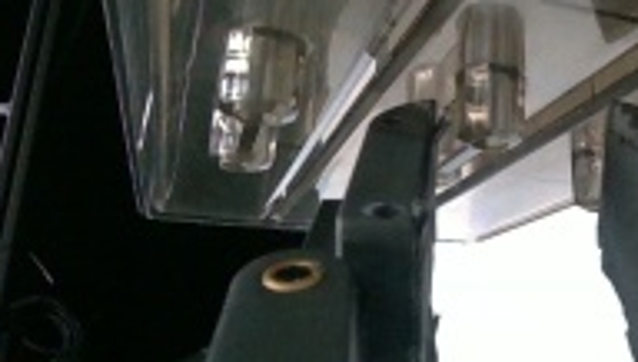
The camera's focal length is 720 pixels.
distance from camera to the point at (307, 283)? 71 millimeters
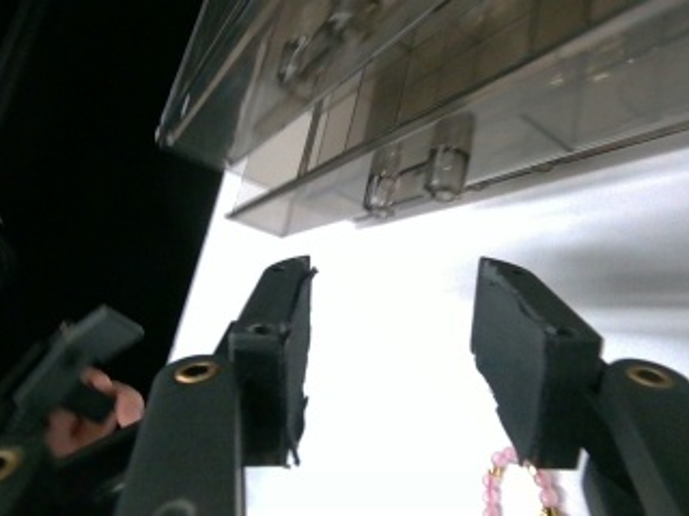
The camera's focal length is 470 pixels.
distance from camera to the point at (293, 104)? 146 millimeters
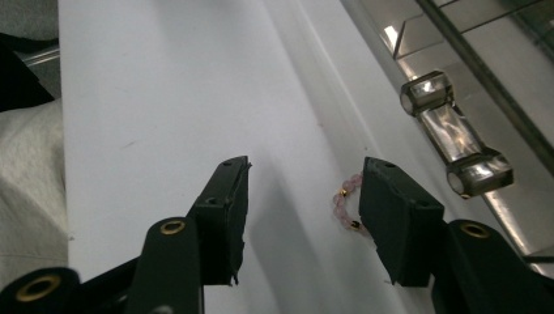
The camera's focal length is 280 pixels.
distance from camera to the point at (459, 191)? 71 millimeters
